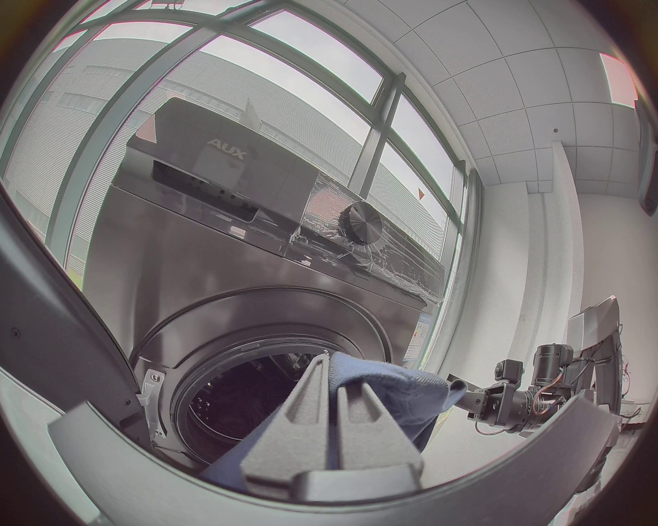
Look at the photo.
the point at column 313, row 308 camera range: 22.9 cm.
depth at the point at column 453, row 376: 165.8 cm.
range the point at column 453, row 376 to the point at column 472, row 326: 66.6 cm.
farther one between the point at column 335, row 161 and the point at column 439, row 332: The point at column 439, row 332.
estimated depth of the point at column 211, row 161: 14.3 cm.
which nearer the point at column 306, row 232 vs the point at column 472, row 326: The point at column 306, row 232.
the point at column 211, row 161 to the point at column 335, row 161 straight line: 115.5 cm.
